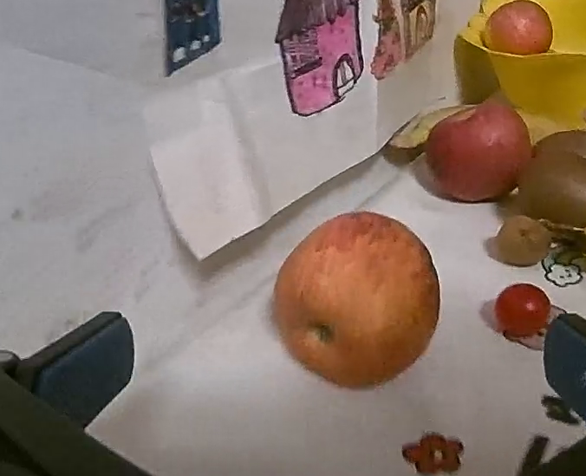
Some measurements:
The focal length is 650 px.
1. depth of pixel <136, 76>
23.2 centimeters
2. Quick check: how far is pixel <265, 243> from the white printed mat at pixel <247, 438>?
11.9 centimeters
3. Distance between pixel <68, 468> and the red apple at pixel <477, 152> please
35.0 centimeters
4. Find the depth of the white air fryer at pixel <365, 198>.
I can't see the white air fryer here.
5. Check whether the camera can see a cherry tomato.
Yep
